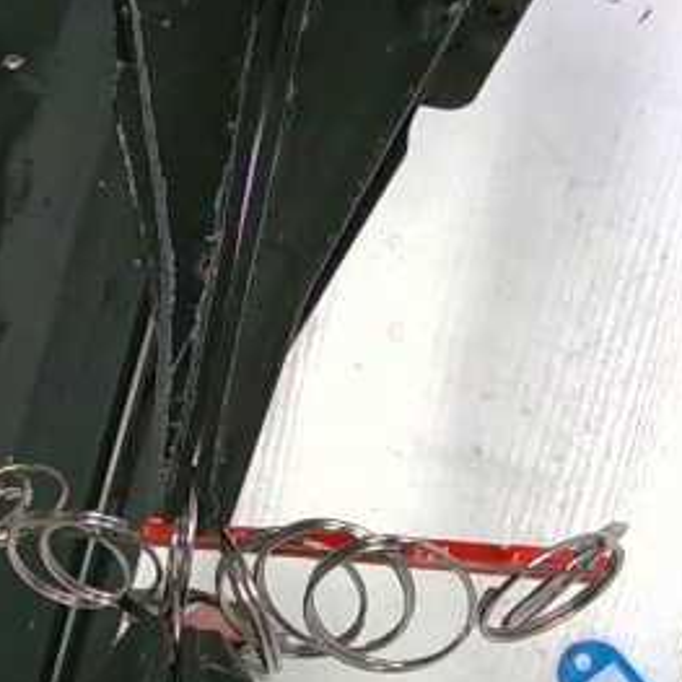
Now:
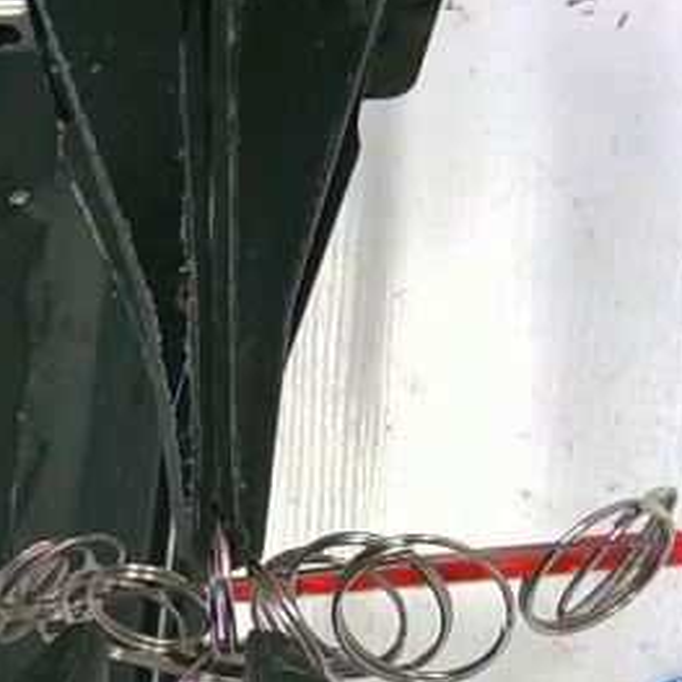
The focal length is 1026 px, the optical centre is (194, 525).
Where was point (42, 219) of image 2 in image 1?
[36, 90]
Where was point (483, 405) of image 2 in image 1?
[453, 361]
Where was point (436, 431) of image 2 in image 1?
[405, 378]
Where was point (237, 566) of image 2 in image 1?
moved
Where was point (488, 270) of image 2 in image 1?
[479, 232]
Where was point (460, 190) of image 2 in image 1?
[465, 148]
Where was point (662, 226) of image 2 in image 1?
[646, 222]
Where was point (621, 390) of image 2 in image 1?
[582, 368]
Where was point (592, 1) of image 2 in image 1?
out of view
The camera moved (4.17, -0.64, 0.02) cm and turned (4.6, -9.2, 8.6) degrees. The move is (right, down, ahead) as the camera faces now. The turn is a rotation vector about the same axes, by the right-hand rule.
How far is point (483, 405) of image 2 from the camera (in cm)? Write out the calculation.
In image 1: (453, 361)
Lens distortion: small
With the camera's turn undone = (453, 361) rotated by (-4.6, 9.2, -8.6) degrees = (609, 387)
Shift in x = 609 - 483 = 126 px
Pixels from centre = 609 - 194 = 415 px
Depth = (focal length · move right - pixels from centre · move ahead) / shift = (1026 · 4.17 - 415 · 0.02) / 126 = (4278.42 - 8.3) / 126 = 4270.12 / 126 = 33.9 cm
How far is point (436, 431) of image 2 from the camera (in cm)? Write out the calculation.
In image 1: (405, 378)
Lens distortion: small
With the camera's turn undone = (405, 378) rotated by (-4.6, 9.2, -8.6) degrees = (561, 413)
Shift in x = 561 - 436 = 125 px
Pixels from centre = 561 - 194 = 367 px
Depth = (focal length · move right - pixels from centre · move ahead) / shift = (1026 · 4.17 - 367 · 0.02) / 125 = (4278.42 - 7.34) / 125 = 4271.08 / 125 = 34.2 cm
